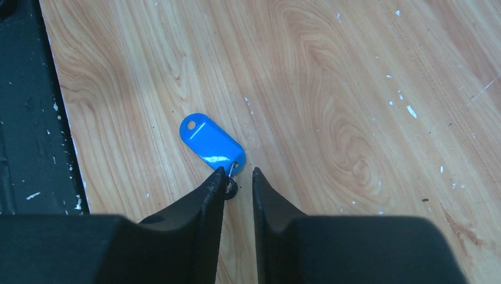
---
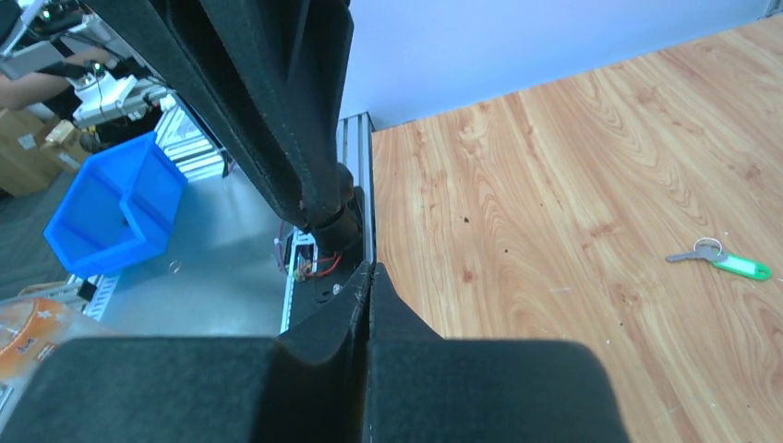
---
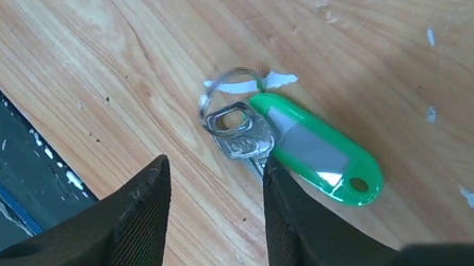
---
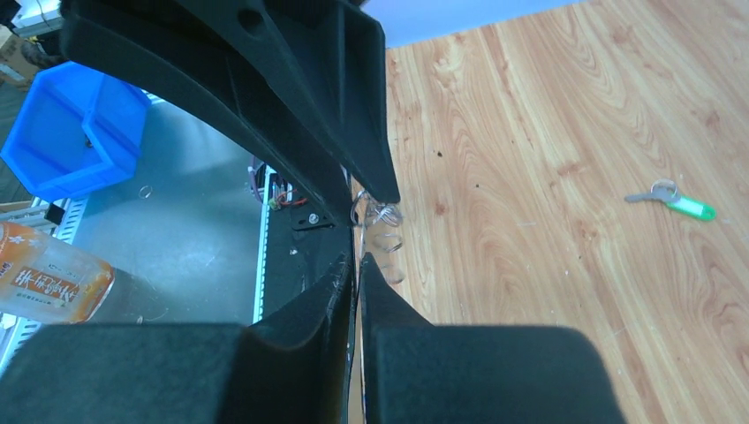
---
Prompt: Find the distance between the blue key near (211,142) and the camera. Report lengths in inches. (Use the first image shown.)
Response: Close to 6.1 inches.

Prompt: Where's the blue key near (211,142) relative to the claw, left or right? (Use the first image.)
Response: left

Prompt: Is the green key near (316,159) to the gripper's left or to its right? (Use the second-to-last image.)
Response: That's right.

